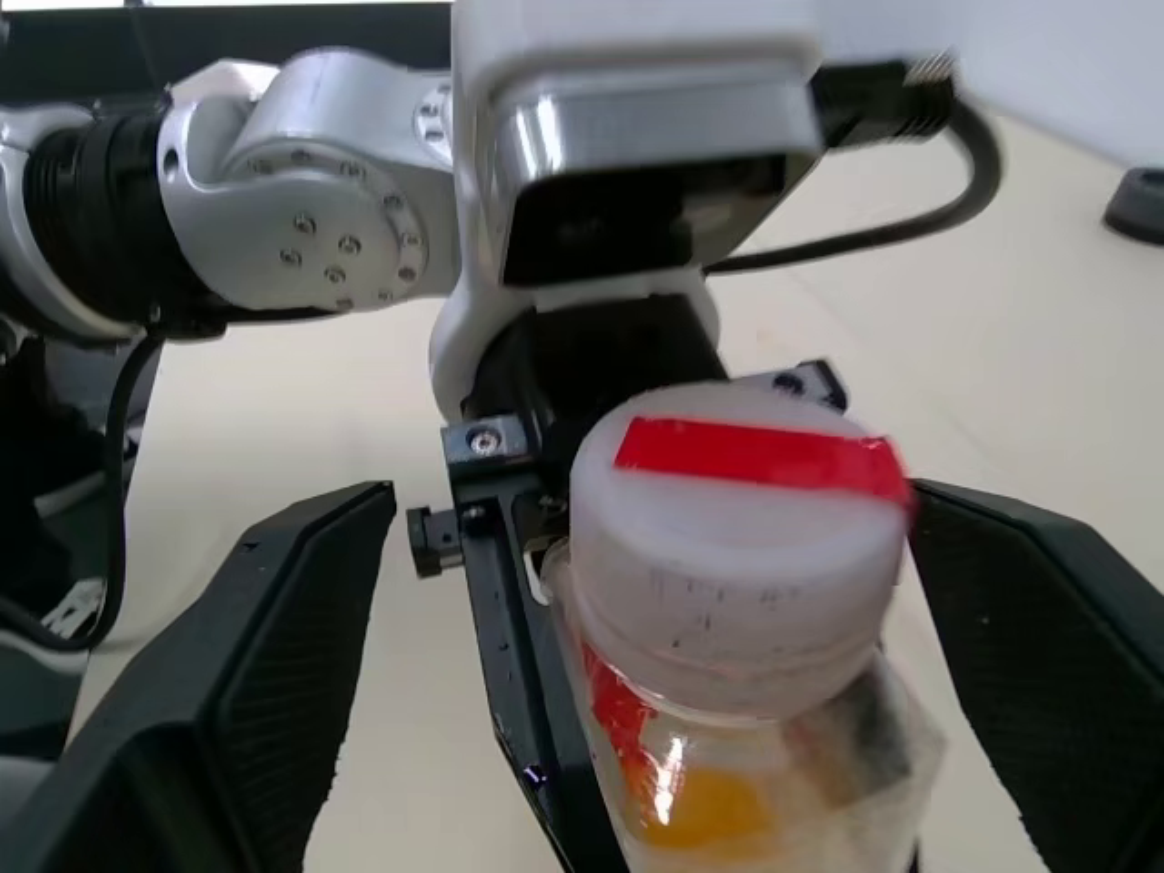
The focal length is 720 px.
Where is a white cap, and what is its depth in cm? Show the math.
Pixel: (733, 599)
Opposite edges: (572, 518), (893, 582)
Apparent size = √((893 - 572)² + (582 - 518)²) = 327 px
Physical size ≈ 3.9 cm
Distance from the camera = focal length · physical size / apparent size = 720 · 3.9 / 327 = 8.6 cm
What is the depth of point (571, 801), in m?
0.09
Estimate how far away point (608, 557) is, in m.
0.09
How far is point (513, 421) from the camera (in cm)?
12.8
